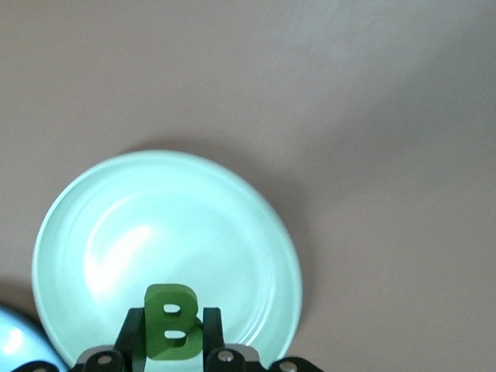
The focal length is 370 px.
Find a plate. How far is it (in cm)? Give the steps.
Pixel: (146, 218)
Opposite edges: (33, 257), (297, 258)
Apparent span = √((297 − 33)² + (258 − 257)²) = 264 px
Physical span ≈ 19.4 cm
Distance from the camera = focal length × physical span ÷ apparent span = 370 × 19.4 ÷ 264 = 27.2 cm
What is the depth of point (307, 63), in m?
0.248
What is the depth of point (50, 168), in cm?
29.3
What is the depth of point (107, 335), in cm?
30.0
